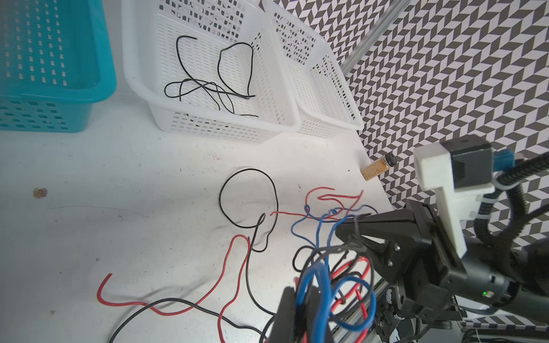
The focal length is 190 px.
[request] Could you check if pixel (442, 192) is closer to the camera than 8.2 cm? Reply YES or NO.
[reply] NO
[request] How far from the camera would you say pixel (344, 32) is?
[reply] Maybe 69.6 cm.
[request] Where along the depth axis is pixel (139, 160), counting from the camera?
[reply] 29.6 cm, roughly.
